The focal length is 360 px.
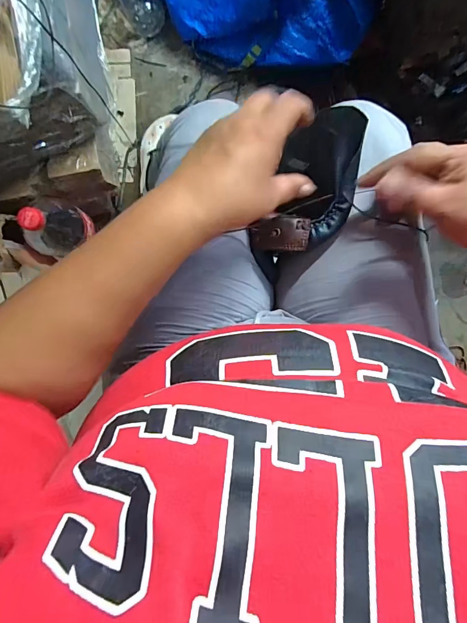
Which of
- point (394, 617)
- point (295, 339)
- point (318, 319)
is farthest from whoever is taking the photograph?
point (318, 319)

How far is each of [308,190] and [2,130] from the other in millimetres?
322

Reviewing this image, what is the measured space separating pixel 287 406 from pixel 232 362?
6.9cm

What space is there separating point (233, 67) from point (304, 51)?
0.504ft

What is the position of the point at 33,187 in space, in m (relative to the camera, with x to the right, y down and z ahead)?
(-0.326, -0.202, 0.593)

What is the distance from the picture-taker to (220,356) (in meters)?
0.247

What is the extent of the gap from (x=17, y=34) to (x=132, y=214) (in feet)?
0.986

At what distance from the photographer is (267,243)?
0.353m

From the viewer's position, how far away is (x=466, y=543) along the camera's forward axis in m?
0.139

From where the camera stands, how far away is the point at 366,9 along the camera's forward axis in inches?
23.37

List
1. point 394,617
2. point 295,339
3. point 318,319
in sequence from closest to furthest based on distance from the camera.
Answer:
point 394,617, point 295,339, point 318,319

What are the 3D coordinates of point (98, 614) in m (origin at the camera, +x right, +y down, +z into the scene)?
(-0.044, 0.099, 0.124)

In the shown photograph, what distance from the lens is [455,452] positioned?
0.160 metres

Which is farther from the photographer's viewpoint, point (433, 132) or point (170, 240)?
point (433, 132)

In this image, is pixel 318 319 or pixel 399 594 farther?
pixel 318 319

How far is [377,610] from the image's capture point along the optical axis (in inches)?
5.20

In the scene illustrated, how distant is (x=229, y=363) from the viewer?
24.1 cm

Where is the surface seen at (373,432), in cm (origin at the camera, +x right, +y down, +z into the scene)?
(6.4, 5.5, 16.7)

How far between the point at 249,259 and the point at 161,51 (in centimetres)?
68.8

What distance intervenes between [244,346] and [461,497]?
0.142 metres

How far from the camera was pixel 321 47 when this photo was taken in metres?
0.650

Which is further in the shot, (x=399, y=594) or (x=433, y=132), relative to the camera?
(x=433, y=132)

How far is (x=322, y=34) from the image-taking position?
0.652 metres
